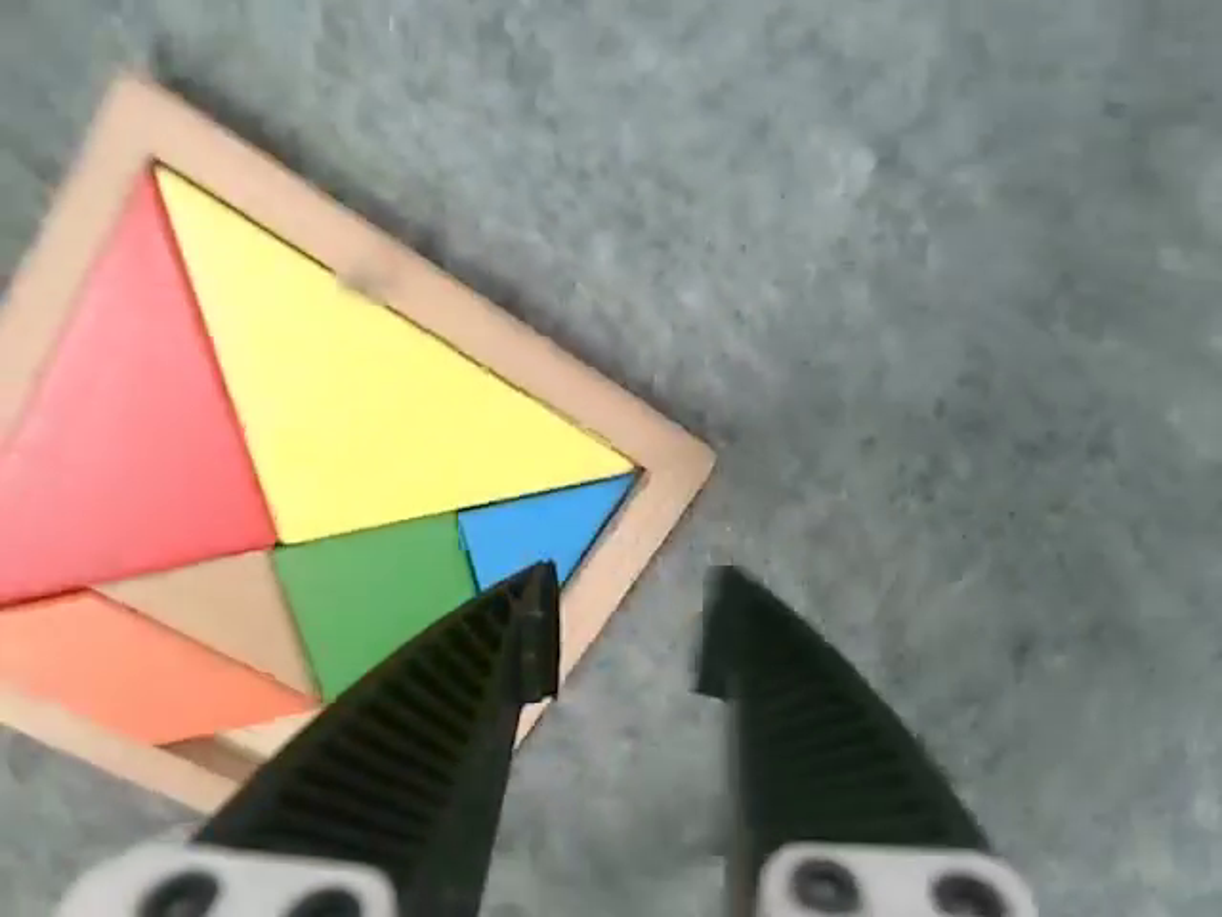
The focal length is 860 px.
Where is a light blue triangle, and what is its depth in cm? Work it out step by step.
Location: (520, 533)
Endpoints: (545, 494), (564, 580)
Size in pixels = sqrt((564 - 545)^2 + (580 - 494)^2) = 88 px
Physical size ≈ 1.8 cm
Distance = focal length * physical size / size in pixels = 860 * 1.8 / 88 = 17.6 cm
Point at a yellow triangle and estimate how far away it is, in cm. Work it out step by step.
Location: (375, 425)
Endpoints: (273, 511), (396, 316)
Size in pixels = sqrt((396 - 273)^2 + (511 - 316)^2) = 231 px
Physical size ≈ 4.4 cm
Distance = focal length * physical size / size in pixels = 860 * 4.4 / 231 = 16.4 cm
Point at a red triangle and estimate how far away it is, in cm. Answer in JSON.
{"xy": [128, 478], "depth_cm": 16.1}
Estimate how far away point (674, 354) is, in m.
0.17
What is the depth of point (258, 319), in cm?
15.5
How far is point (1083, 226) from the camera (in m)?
0.17
